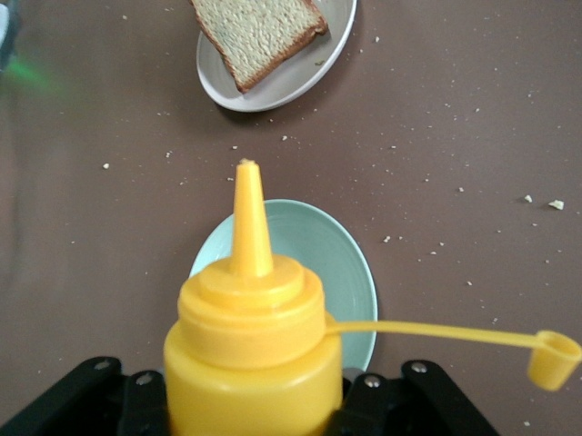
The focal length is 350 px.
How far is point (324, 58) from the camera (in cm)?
35.8
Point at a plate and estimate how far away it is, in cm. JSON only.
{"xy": [300, 72], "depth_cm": 37.1}
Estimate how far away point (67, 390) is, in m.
0.091
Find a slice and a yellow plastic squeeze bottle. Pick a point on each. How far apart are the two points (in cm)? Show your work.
Slice: at (255, 34), depth ≈ 37.7 cm
Yellow plastic squeeze bottle: at (253, 362), depth ≈ 8.5 cm
Gap across the image ≈ 23.7 cm
Depth gap = 37.7 − 8.5 = 29.2 cm
Straight-line distance = √(gap across the image² + depth gap²) = √(23.7² + 29.2²) = 37.6 cm
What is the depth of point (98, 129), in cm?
53.6
